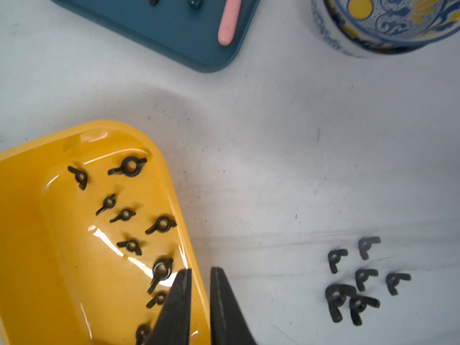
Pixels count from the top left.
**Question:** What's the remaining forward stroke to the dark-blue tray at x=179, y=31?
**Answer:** Something like 187 millimeters.

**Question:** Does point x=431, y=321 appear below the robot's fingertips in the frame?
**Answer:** Yes.

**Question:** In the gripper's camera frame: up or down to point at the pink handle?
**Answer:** The answer is up.

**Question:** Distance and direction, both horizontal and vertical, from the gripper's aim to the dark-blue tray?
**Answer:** 27 millimeters to the left and 109 millimeters up should do it.

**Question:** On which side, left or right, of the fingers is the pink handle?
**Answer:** Right, as far as I can tell.

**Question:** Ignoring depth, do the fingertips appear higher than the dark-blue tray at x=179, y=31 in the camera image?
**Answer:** No.

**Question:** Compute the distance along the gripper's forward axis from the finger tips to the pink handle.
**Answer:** 173 millimeters in the pointing direction.

